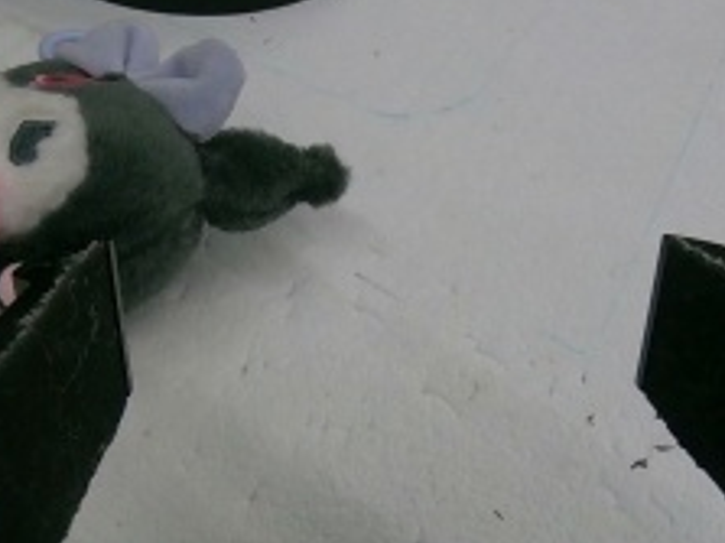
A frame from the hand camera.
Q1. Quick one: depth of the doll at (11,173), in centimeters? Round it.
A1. 14 cm.

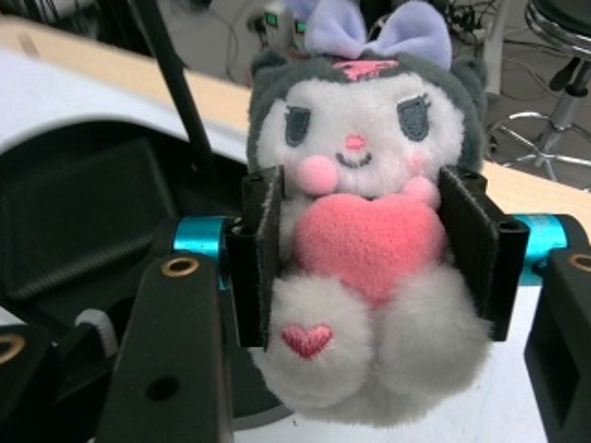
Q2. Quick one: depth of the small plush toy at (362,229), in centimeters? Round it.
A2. 9 cm.

